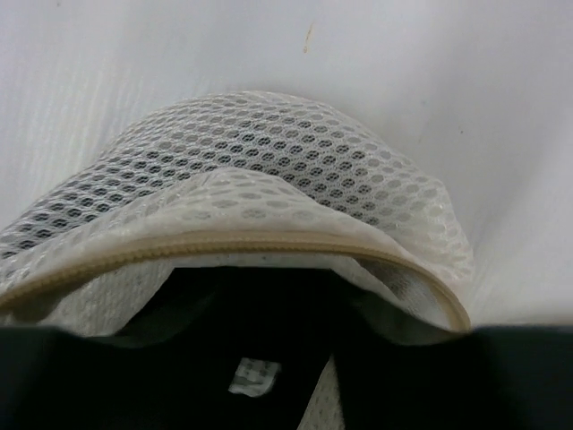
Please report the distance between the lens and the point at (458, 56). (Unit: inches)

5.5

Straight-line distance, the point at (249, 80) to the point at (275, 20)? (Unit: inches)

1.0

Please tell me the depth of the point at (249, 80) as seen from the camera. (Unit: inches)

5.8

what is distance of the point at (330, 170) to the camera
(Unit: inches)

5.6

What's the distance between the point at (458, 56) and the point at (330, 170)? (Unit: inches)

2.7

How far from the point at (437, 110) is the point at (20, 162)? (Unit: inches)

7.3

